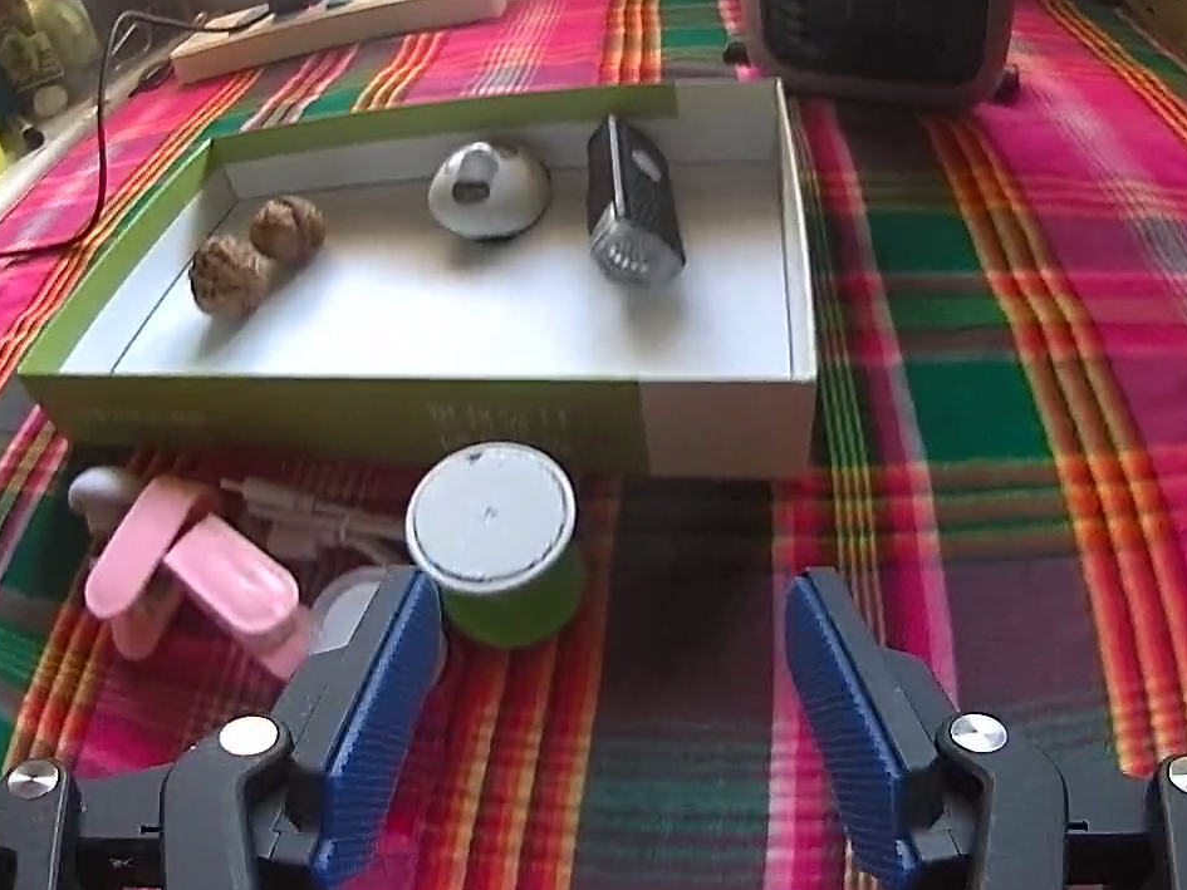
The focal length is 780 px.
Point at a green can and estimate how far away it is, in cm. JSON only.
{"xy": [504, 551], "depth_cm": 14.2}
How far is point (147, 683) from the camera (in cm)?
16.0
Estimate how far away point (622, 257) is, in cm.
22.1
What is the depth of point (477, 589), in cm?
13.8
